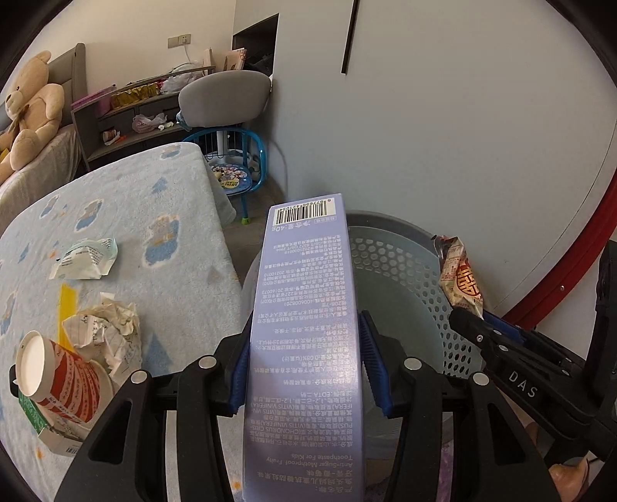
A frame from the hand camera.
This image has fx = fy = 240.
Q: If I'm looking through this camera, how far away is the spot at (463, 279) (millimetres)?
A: About 165 mm from the camera.
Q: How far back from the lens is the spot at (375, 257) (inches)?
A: The spot at (375, 257) sits about 12.6 in away.
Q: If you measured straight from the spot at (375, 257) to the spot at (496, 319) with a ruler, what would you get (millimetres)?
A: Roughly 189 mm in a straight line.
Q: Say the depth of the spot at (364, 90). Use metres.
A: It's roughly 0.380 m from the lens.
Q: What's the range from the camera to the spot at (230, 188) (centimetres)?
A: Its depth is about 79.6 cm.
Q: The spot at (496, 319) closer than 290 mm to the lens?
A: Yes
